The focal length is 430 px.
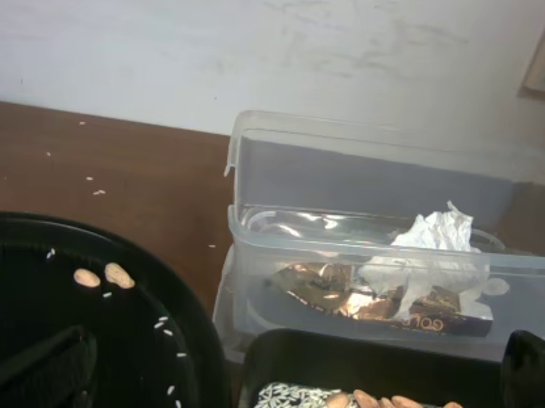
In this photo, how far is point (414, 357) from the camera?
10.64 inches

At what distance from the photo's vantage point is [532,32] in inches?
20.97

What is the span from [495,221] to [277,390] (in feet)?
1.087

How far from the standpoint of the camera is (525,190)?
444 millimetres

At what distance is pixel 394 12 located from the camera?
533 mm

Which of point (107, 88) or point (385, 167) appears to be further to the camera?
point (107, 88)

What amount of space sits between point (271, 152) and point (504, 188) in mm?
264

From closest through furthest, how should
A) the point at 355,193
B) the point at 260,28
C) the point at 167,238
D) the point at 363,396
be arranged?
the point at 363,396, the point at 167,238, the point at 355,193, the point at 260,28

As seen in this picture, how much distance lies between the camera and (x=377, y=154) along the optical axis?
423mm

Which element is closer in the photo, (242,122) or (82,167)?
(242,122)

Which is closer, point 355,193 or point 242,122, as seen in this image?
point 242,122

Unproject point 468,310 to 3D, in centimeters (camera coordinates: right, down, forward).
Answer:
(14.8, 8.1, 31.5)

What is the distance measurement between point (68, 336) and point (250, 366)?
18.4 cm

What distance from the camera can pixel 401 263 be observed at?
0.286 metres

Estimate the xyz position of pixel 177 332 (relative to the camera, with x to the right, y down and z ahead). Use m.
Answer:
(-0.065, 0.090, 0.304)

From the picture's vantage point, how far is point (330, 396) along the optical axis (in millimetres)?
278

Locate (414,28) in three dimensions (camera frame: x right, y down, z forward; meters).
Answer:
(0.186, -0.230, 0.541)

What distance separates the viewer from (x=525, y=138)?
613mm

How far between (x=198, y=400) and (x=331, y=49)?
0.459 metres

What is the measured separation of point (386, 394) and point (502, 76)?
1.580 ft

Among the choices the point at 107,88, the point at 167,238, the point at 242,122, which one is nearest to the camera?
the point at 242,122

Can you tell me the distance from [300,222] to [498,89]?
1.209 ft

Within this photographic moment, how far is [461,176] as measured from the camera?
443 millimetres
